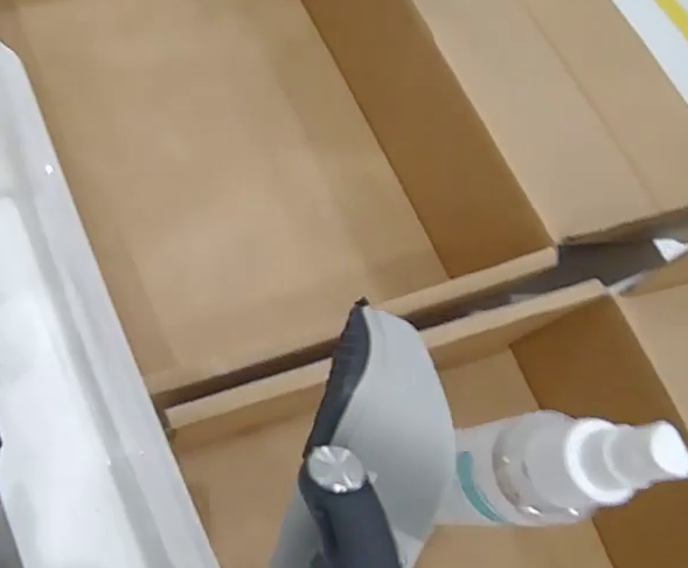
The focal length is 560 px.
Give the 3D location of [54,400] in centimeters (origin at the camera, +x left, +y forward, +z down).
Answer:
(14.0, 24.4, 5.6)

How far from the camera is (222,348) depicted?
0.282 metres

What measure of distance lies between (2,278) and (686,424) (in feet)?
1.071

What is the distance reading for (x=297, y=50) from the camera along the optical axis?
0.379m

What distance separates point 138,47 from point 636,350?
31.4 centimetres

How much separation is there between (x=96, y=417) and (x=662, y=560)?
0.278 meters

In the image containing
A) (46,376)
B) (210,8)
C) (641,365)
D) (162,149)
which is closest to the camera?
(46,376)

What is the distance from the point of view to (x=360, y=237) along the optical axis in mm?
338

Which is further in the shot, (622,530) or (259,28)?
(259,28)

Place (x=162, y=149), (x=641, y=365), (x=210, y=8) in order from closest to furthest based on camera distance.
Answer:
1. (x=641, y=365)
2. (x=162, y=149)
3. (x=210, y=8)

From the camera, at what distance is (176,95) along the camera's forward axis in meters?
0.335

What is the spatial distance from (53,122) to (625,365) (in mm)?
319

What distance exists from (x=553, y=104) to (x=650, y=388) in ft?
0.643

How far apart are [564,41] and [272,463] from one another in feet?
1.313

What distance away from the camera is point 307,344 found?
0.232m

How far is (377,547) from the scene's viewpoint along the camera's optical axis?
0.260 feet

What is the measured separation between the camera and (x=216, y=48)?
359 mm

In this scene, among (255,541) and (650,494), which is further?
(650,494)

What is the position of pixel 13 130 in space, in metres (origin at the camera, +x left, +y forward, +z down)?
(0.136, 0.212, -0.067)

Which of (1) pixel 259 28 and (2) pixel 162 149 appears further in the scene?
(1) pixel 259 28

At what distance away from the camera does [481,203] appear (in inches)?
12.55

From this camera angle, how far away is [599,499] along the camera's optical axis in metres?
0.190

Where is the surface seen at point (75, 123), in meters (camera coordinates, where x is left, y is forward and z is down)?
(0.153, 0.304, -0.095)
